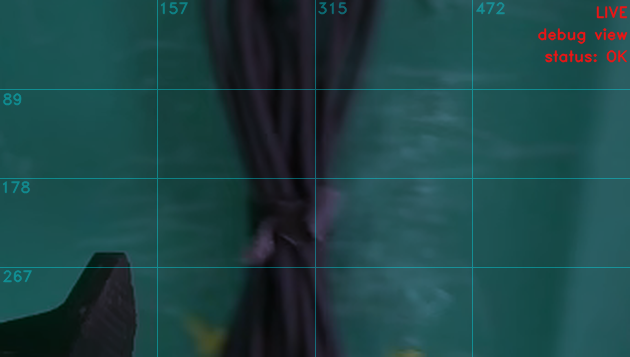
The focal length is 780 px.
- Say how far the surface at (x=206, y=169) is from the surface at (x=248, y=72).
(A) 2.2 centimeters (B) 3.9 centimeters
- B
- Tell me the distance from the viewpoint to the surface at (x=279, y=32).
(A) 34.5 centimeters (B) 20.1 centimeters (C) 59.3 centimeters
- B
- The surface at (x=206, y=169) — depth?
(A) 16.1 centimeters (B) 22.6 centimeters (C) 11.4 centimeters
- B
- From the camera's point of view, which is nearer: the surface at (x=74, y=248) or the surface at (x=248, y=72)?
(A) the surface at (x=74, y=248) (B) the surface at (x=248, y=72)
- B
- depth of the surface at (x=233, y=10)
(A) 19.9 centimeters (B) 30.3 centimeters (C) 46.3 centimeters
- A
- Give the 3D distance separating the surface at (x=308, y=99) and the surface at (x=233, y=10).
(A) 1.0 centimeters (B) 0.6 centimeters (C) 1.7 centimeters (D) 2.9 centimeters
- D
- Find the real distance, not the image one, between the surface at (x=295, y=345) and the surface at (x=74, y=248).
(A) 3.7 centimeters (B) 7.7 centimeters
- B
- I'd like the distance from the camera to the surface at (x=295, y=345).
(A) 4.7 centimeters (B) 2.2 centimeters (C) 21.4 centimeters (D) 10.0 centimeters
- C
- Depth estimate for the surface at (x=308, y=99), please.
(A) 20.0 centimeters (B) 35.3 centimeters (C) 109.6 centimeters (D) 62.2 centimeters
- A
